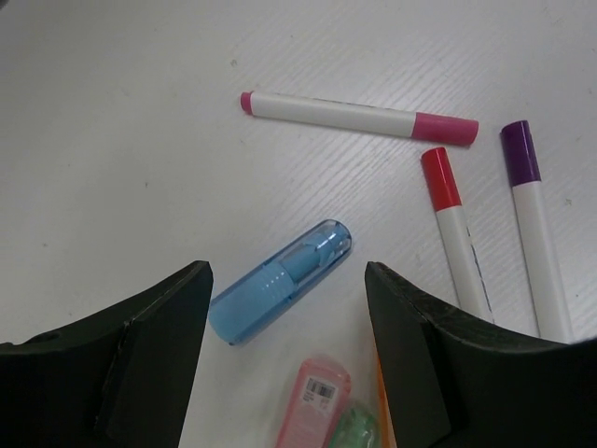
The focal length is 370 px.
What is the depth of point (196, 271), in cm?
13.0
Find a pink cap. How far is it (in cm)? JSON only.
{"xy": [432, 128], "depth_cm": 18.0}
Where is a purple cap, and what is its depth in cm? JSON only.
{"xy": [517, 140], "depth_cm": 17.4}
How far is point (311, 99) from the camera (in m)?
0.194
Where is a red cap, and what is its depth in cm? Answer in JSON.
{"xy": [444, 195], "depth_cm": 17.7}
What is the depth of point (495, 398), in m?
0.054
